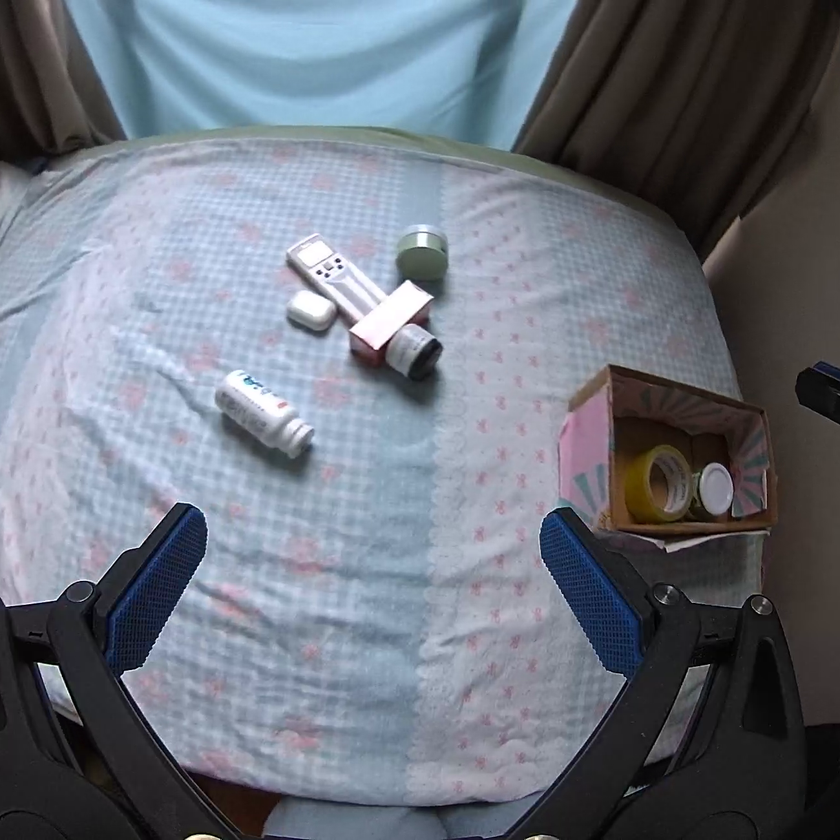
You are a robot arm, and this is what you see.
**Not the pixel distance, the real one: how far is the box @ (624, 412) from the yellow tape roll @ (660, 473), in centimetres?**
About 10.6 centimetres.

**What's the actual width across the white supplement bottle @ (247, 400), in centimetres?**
About 4.7 centimetres.

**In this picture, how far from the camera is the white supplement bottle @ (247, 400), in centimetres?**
About 38.8 centimetres.

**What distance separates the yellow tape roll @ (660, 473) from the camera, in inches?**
About 16.7 inches.

